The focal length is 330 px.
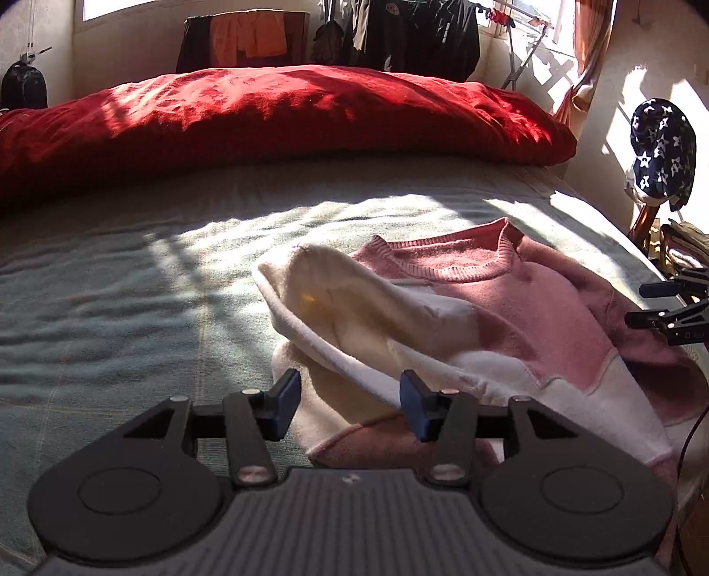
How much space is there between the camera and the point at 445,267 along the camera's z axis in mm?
384

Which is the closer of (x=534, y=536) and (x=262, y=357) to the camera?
(x=534, y=536)

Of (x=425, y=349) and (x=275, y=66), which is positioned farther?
(x=275, y=66)

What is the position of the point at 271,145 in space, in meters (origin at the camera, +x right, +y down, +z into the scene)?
(-0.141, -0.273, 0.531)

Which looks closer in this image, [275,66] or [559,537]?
[559,537]

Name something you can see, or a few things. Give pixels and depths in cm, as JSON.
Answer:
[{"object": "pale green bedspread", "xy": [132, 289], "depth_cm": 31.5}]

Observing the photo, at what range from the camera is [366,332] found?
258mm

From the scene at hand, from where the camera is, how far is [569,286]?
0.339 meters

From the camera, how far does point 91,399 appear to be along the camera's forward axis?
0.215m

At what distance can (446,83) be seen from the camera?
2.662 ft

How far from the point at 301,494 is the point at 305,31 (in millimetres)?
1888

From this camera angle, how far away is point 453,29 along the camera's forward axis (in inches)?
49.35

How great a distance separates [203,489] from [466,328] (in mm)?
267

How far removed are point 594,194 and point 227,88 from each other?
1881mm

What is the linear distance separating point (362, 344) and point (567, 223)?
0.568 metres

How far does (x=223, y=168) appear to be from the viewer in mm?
528

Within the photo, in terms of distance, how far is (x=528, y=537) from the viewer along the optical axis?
0.129 feet

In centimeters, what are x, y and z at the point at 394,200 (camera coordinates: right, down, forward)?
(6.8, -15.4, 50.1)
